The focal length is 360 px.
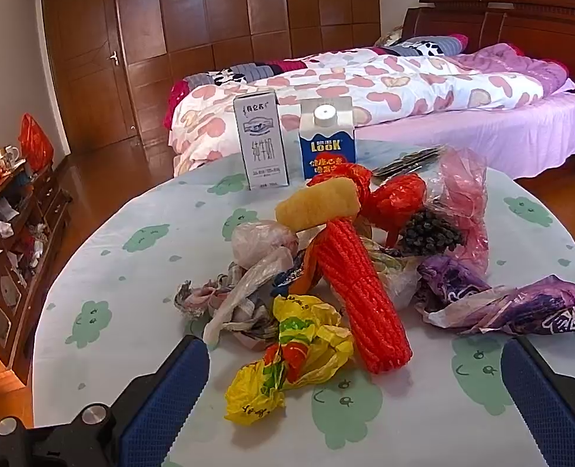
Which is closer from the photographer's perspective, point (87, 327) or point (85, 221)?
point (87, 327)

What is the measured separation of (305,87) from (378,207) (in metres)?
1.111

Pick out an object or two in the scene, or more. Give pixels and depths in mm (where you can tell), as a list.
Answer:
- yellow crumpled bag (290, 357): 215 mm
- orange foam net sleeve (364, 299)
- purple wrapper (508, 302): 202 mm
- white milk carton (262, 140): 462 mm
- blue carton (326, 140): 456 mm
- pinkish clear bag (458, 204)

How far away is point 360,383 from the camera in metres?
0.211

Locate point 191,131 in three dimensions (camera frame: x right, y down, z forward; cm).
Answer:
(-32.5, -33.2, 114.3)

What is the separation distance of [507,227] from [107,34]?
3.895m

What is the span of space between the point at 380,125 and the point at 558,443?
117.2 cm

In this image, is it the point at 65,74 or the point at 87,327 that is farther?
the point at 65,74

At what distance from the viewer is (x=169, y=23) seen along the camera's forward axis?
2794 mm

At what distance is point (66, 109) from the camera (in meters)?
3.183

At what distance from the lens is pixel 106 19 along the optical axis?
2851mm

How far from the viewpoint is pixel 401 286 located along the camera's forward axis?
0.800 feet

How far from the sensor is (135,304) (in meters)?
0.321

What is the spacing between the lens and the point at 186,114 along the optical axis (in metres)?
1.324

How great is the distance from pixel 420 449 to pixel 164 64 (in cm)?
350.1

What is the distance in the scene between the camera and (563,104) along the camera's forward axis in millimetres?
1281

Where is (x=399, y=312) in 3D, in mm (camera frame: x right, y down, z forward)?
(83, 60, 261)

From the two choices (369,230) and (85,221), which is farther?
(85,221)
